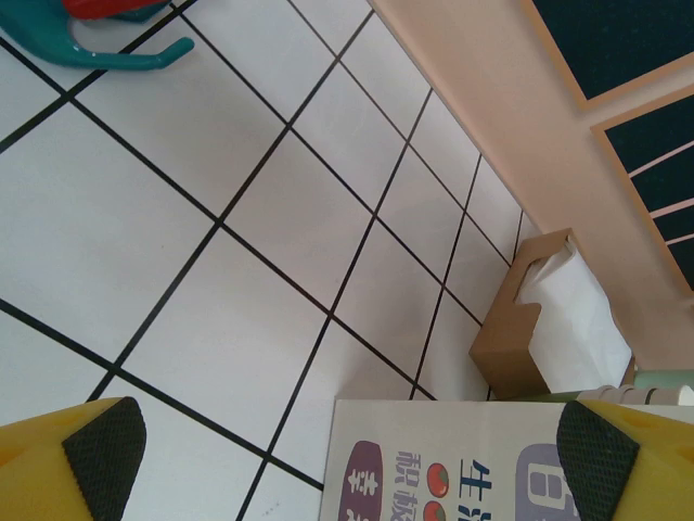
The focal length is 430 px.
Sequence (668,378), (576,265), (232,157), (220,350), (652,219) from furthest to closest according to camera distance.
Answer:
(652,219) → (668,378) → (576,265) → (232,157) → (220,350)

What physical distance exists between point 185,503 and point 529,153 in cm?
51.0

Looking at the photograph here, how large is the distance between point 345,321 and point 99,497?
0.772 feet

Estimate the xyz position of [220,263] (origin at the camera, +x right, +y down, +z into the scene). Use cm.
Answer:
(-7.4, 0.0, 25.6)

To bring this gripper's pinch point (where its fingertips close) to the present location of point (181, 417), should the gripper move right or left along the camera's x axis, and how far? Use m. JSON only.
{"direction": "left", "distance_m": 0.086}

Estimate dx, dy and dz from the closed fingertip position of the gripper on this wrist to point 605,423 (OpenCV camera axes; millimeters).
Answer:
(47, -5, -16)

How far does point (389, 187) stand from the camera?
1.244 feet

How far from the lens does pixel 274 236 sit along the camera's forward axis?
0.29 metres

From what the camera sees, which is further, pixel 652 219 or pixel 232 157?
pixel 652 219

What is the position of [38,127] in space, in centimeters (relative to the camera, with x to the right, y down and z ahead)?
(-15.0, -6.6, 20.7)

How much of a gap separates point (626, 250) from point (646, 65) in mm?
265

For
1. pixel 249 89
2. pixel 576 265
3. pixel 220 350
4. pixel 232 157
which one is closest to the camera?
pixel 220 350

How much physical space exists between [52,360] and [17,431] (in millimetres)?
138

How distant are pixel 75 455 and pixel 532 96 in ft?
1.72

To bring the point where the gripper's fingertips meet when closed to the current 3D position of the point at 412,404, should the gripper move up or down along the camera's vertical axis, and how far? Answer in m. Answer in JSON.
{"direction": "down", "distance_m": 0.045}

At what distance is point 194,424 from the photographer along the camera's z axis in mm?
225

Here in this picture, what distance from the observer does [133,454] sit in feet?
0.30

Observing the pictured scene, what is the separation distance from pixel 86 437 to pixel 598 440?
0.10 m

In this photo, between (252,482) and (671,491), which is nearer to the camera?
(671,491)

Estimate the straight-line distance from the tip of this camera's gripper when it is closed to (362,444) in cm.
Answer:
17.9

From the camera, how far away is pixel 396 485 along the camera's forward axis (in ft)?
0.75

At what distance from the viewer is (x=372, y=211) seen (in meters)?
0.36

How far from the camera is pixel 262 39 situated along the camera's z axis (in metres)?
0.32

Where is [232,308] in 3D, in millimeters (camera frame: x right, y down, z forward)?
(-67, 27, 254)

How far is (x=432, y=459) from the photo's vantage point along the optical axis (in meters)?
0.22

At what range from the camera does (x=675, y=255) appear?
569mm
